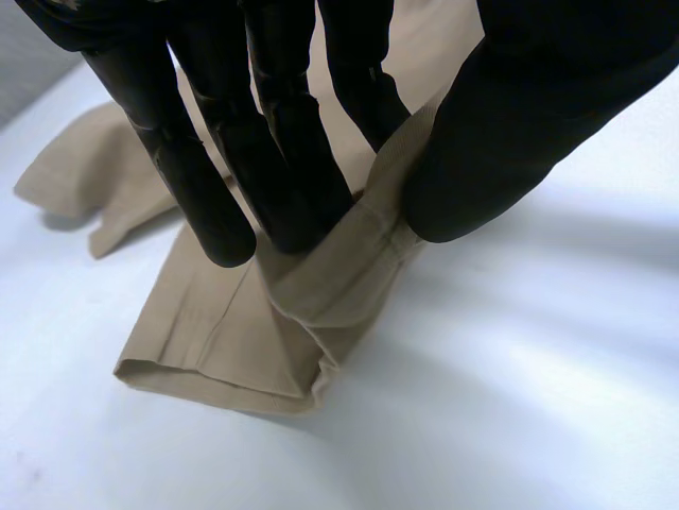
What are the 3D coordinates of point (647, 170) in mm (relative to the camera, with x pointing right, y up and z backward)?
(175, 50, -235)

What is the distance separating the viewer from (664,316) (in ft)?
0.638

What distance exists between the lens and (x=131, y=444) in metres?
0.248

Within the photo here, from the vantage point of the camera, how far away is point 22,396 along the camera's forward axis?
0.974 ft

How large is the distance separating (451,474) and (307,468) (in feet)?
0.233

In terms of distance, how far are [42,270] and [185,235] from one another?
15.7cm

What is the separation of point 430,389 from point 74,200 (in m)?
0.366

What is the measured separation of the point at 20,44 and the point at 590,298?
842 mm

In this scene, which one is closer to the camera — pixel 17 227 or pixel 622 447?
pixel 622 447

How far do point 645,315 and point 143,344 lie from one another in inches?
11.55

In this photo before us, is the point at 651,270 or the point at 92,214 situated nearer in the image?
the point at 651,270

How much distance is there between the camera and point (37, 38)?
0.661m

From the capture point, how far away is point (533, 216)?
0.242m

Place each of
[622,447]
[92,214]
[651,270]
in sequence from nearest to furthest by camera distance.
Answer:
[622,447], [651,270], [92,214]

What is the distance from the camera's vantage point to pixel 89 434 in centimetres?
26.2

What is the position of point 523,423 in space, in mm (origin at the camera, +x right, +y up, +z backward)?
(84, -75, -189)

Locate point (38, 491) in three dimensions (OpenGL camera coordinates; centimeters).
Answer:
(-18.4, -14.2, -25.2)

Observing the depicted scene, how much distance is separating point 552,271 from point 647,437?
0.085 metres

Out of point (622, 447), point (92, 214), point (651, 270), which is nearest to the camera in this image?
point (622, 447)

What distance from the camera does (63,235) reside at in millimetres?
400

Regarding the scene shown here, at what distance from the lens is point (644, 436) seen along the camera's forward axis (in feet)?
0.568

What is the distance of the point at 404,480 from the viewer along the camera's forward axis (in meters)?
0.192

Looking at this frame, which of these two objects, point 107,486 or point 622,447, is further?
point 107,486
